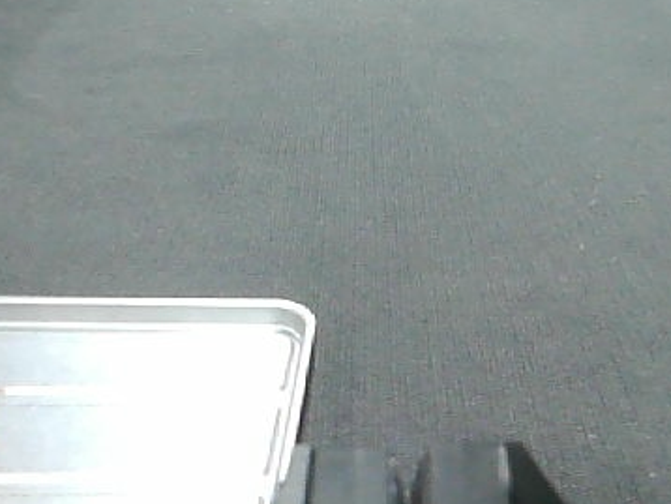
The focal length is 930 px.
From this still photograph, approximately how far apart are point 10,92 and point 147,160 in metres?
0.15

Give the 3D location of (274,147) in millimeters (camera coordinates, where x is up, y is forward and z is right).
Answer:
(60, 536, -35)

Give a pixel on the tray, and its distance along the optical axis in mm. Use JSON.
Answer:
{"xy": [119, 476], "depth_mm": 298}

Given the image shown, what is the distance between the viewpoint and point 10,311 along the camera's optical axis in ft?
1.23

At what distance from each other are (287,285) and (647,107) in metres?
0.30

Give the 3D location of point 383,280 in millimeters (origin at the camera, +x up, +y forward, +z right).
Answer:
(-12, 406, 21)

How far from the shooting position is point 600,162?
514mm

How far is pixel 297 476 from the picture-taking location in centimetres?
10.5

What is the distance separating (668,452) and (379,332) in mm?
119

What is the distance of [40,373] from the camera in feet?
1.13

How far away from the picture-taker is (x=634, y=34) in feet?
2.36

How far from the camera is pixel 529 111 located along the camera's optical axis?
58.3 cm

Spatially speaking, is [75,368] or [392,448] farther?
[75,368]

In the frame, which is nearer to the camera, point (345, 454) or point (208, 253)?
point (345, 454)

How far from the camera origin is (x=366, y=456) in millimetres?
108

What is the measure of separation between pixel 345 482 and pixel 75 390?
0.831 feet

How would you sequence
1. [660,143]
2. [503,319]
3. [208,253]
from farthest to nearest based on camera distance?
1. [660,143]
2. [208,253]
3. [503,319]

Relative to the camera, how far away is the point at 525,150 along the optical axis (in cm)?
52.8
